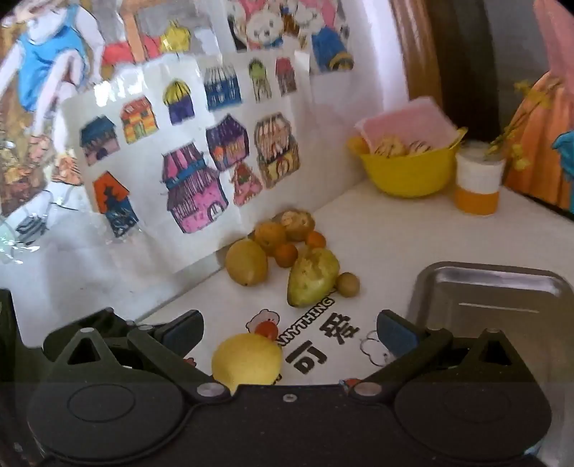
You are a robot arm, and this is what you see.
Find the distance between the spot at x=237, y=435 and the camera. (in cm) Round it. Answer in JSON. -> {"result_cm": 4}
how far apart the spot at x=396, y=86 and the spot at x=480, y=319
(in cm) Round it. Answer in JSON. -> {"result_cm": 50}
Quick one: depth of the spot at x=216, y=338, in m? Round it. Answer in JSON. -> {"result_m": 0.29}
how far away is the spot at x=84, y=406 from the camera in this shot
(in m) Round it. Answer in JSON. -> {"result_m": 0.04}
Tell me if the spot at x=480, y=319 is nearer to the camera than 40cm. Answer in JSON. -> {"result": true}
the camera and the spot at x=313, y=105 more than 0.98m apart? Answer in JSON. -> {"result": false}
